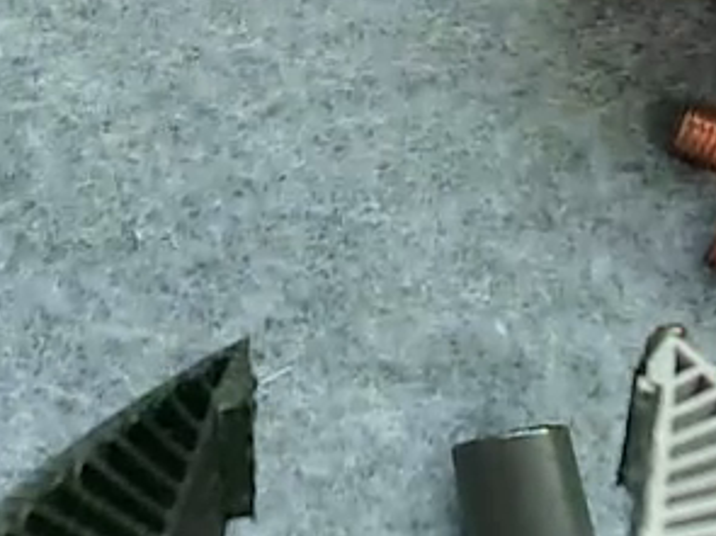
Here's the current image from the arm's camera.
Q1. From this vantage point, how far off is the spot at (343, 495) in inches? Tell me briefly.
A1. About 6.8 inches.

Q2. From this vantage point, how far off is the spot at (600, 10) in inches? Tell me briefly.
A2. About 7.6 inches.

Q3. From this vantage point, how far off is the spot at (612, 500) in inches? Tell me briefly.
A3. About 6.8 inches.

